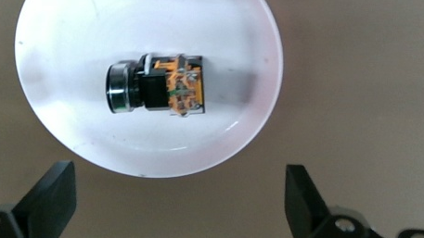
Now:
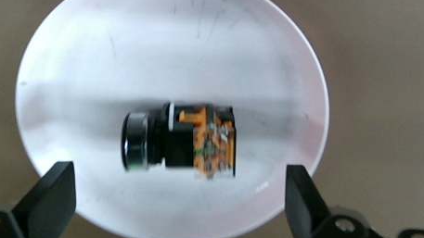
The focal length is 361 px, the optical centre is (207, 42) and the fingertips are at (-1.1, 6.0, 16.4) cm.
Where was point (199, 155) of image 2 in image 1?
[173, 96]
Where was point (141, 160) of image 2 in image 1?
[124, 103]
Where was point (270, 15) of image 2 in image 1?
out of view
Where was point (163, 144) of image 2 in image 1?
[142, 90]
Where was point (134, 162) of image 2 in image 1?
[118, 105]
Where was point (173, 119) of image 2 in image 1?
[149, 67]
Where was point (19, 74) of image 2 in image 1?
[16, 37]
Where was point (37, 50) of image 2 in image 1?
[30, 14]
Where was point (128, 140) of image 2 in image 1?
[111, 86]
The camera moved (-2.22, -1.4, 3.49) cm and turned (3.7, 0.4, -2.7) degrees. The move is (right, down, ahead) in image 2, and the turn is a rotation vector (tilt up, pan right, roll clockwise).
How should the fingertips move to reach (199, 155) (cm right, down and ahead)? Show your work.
Same point in image 1: (173, 96)
Lens distortion: small
Without the rotation = (173, 96) rotated by (-3.7, -0.4, 2.7) degrees = (167, 118)
Disparity in y = 118 − 155 = -37 px
Pixels from centre = 118 − 42 = 76 px
Depth = (focal length × move down − pixels from centre × move ahead) / disparity = (361 × (-1.4) − 76 × 3.49) / (-37) = (-505.4 − 265.24) / (-37) = -770.64 / (-37) = 20.8 cm
Right of the camera = (x − centre x) × depth / focal length = (199 − 207) × 20.8 / 361 = -0.5 cm
Down from the camera = (y − centre y) × depth / focal length = (155 − 42) × 20.8 / 361 = 6.5 cm
From the fingertips = (right, down, depth) − fingertips = (-0.5, 6.5, 20.8) − (-1.1, 6.0, 16.4) = (0.6, 0.5, 4.4) cm
Between the fingers? no
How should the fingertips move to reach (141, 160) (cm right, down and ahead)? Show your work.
Same point in image 1: (124, 103)
Lens distortion: small
Without the rotation = (124, 103) rotated by (-3.7, -0.4, 2.7) degrees = (117, 123)
Disparity in y = 123 − 160 = -37 px
Pixels from centre = 123 − 42 = 81 px
Depth = (focal length × move down − pixels from centre × move ahead) / disparity = (361 × (-1.4) − 81 × 3.49) / (-37) = (-505.4 − 282.69) / (-37) = -788.09 / (-37) = 21.3 cm
Right of the camera = (x − centre x) × depth / focal length = (141 − 207) × 21.3 / 361 = -3.9 cm
Down from the camera = (y − centre y) × depth / focal length = (160 − 42) × 21.3 / 361 = 7.0 cm
From the fingertips = (right, down, depth) − fingertips = (-3.9, 7.0, 21.3) − (-1.1, 6.0, 16.4) = (-2.8, 1.0, 4.9) cm
Between the fingers? no
